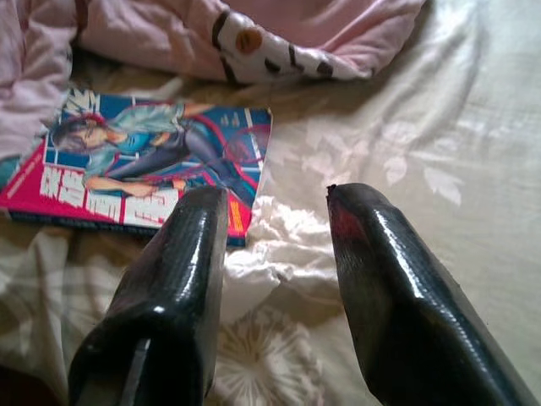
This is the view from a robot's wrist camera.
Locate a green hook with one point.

No green hook in view, so I can't say.

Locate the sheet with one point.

(253, 246)

